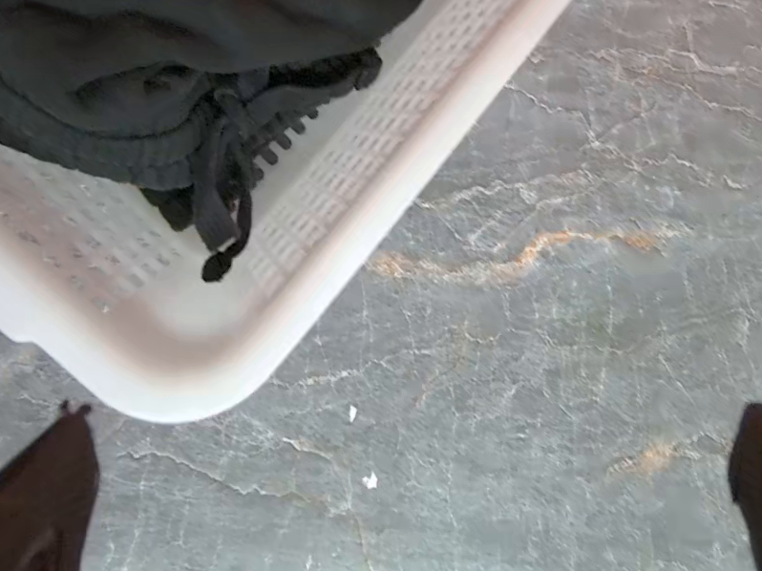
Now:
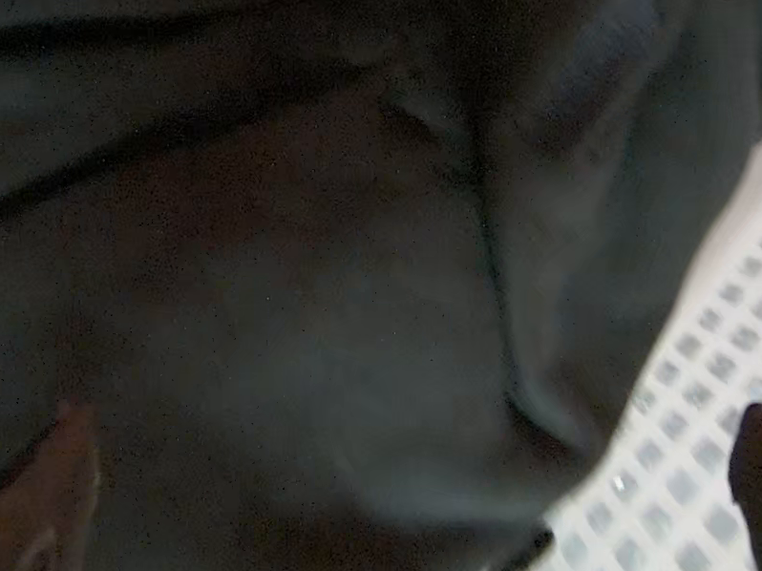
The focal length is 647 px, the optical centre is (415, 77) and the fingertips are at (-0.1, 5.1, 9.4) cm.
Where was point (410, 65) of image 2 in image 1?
out of view
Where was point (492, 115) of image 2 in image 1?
out of view
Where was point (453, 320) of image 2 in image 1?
out of view
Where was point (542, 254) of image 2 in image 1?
out of view
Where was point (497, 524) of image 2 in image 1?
[346, 23]
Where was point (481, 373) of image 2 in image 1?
out of view
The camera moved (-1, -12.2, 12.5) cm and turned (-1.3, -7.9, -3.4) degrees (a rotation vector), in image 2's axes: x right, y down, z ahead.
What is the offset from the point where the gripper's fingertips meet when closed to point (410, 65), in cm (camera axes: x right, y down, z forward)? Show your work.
In image 1: out of view, so can't triangulate
Estimated depth ≈ 16.0 cm
Right of the camera = (x − centre x) × depth ÷ focal length = (410 − 415) × 16.0 ÷ 647 = -0.1 cm
Down from the camera = (y − centre y) × depth ÷ focal length = (65 − 77) × 16.0 ÷ 647 = -0.3 cm
From the fingertips = (right, down, depth) − fingertips = (-0.1, -0.3, 16.0) − (-0.1, 5.1, 9.4) = (0.0, -5.4, 6.6) cm
Between the fingers? no
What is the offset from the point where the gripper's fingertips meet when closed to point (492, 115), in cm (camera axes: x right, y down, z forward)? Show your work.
In image 1: out of view, so can't triangulate
Estimated depth ≈ 15.1 cm
Right of the camera = (x − centre x) × depth ÷ focal length = (492 − 415) × 15.1 ÷ 647 = 1.8 cm
Down from the camera = (y − centre y) × depth ÷ focal length = (115 − 77) × 15.1 ÷ 647 = 0.9 cm
From the fingertips = (right, down, depth) − fingertips = (1.8, 0.9, 15.1) − (-0.1, 5.1, 9.4) = (1.9, -4.2, 5.7) cm
Between the fingers? no
